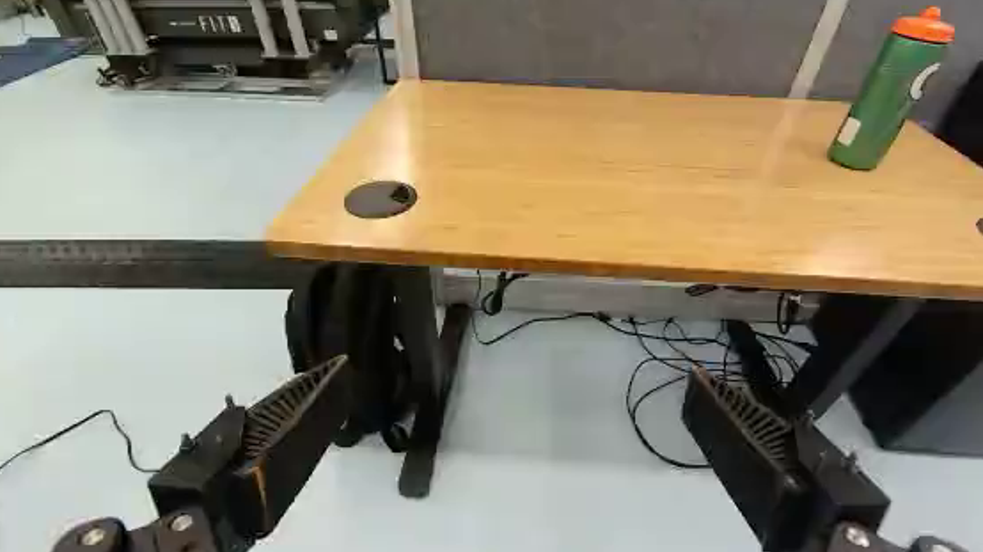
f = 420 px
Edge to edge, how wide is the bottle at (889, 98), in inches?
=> It measures about 2.9 inches.
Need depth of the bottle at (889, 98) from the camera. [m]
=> Its depth is about 0.579 metres.
